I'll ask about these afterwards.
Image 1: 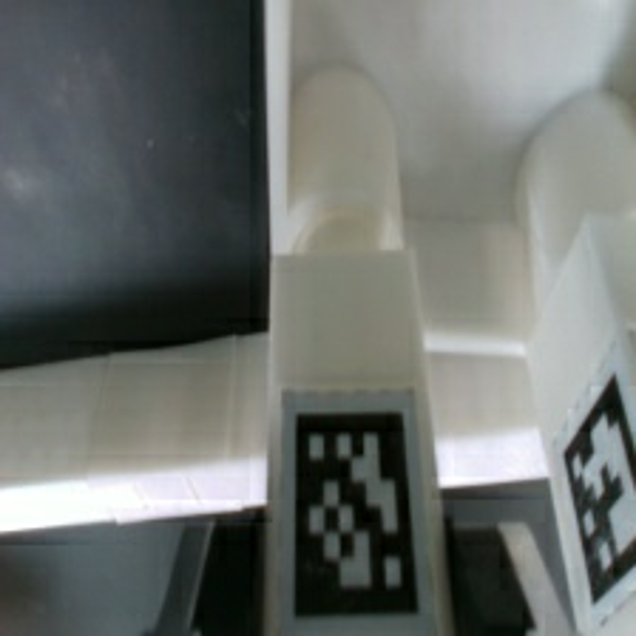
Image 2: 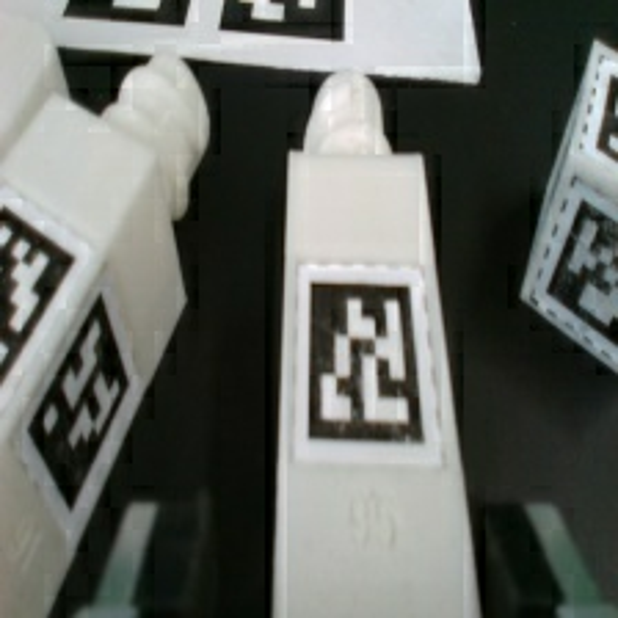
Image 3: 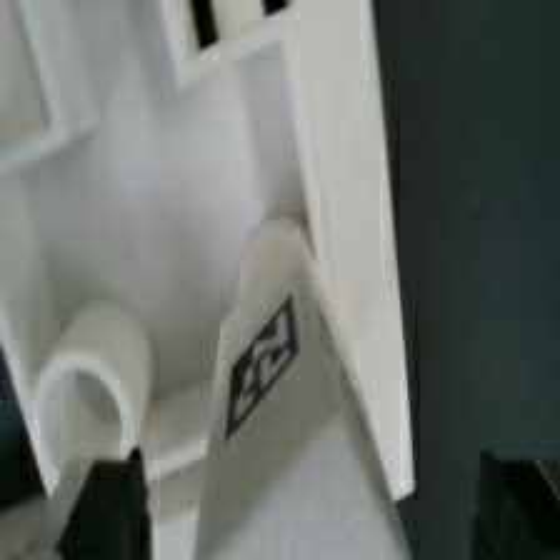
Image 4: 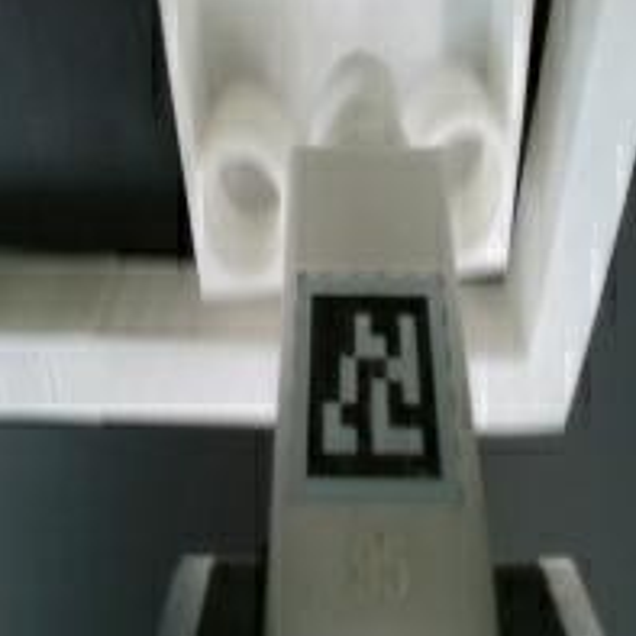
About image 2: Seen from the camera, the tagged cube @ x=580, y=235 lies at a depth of 107mm.
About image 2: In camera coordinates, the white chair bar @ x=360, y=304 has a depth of 84mm.
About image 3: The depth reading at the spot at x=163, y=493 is 149mm.
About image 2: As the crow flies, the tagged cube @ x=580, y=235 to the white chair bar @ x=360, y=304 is 61mm.
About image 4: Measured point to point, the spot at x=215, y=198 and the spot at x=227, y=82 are 23mm apart.
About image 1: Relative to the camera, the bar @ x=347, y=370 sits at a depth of 77mm.
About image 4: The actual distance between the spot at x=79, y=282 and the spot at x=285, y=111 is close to 85mm.
